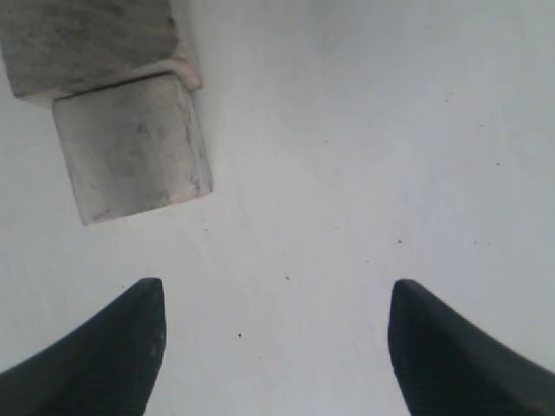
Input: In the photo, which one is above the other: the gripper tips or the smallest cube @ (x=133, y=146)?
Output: The smallest cube @ (x=133, y=146)
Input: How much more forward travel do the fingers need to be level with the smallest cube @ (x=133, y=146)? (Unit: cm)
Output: Roughly 2.6 cm
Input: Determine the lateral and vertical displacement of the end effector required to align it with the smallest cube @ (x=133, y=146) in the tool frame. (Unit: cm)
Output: 4.2 cm left, 3.9 cm up
